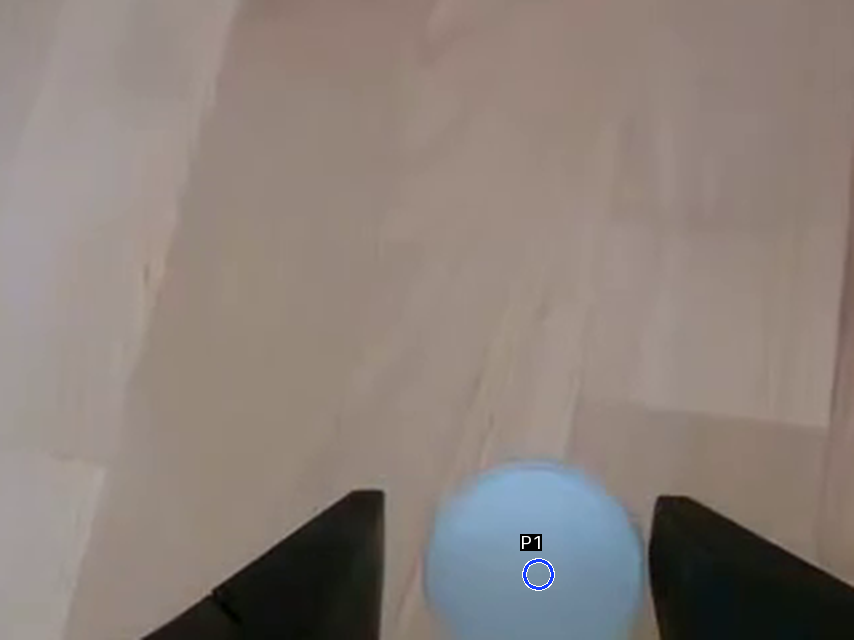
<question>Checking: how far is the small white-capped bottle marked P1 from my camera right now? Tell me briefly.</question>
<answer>Depth: 9.8 cm.</answer>
